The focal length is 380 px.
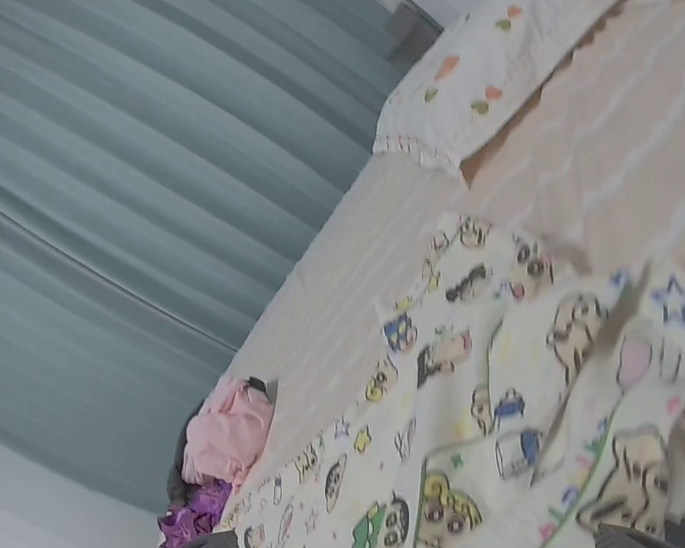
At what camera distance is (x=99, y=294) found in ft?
5.760

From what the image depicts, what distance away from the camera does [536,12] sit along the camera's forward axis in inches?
16.46

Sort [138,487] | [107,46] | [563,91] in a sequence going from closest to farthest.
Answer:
1. [563,91]
2. [107,46]
3. [138,487]

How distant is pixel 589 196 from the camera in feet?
0.825

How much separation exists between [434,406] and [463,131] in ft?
1.135

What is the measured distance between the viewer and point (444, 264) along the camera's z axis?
356mm

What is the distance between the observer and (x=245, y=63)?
1473 mm

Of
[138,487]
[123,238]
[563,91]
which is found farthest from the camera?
[138,487]

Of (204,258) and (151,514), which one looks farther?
(151,514)

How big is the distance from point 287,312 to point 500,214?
784 mm

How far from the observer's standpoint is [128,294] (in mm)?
1763

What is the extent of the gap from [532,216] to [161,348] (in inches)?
76.45

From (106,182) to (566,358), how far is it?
1883 mm

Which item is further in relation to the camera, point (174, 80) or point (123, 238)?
point (123, 238)

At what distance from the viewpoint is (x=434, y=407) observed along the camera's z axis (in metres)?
0.241

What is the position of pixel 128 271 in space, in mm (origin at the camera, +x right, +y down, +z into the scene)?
(-1003, -39, 1727)

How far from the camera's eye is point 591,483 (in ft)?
0.402

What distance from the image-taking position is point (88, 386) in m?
1.907

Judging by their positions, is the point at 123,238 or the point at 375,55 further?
the point at 123,238

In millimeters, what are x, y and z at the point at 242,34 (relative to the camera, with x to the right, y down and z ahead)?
(-417, -954, 1434)

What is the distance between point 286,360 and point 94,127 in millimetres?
1457

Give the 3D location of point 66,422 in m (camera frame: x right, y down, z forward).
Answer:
(-1.703, 0.803, 1.974)

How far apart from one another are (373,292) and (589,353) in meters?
0.378
